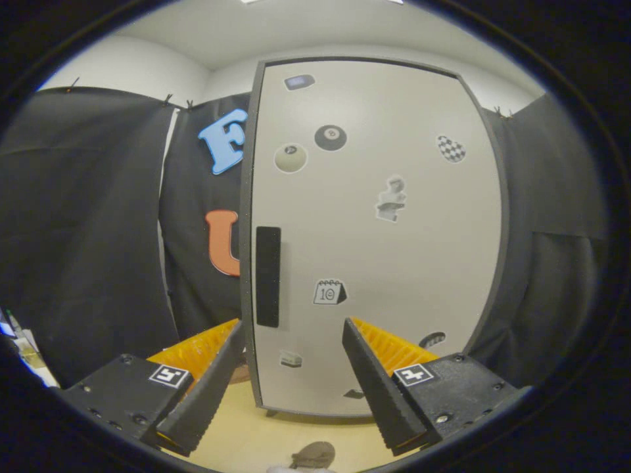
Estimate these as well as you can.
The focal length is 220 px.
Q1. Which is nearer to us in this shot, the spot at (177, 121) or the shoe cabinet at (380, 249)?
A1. Closer: the shoe cabinet at (380, 249)

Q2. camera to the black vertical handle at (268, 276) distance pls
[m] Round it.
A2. It's roughly 0.28 metres from the lens.

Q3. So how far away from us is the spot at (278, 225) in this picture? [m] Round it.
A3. The camera is 0.28 metres from the spot at (278, 225).

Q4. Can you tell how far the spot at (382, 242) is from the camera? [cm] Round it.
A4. 26 centimetres from the camera.

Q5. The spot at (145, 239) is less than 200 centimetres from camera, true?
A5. Yes.

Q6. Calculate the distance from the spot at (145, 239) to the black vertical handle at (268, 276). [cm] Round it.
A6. Roughly 87 centimetres.

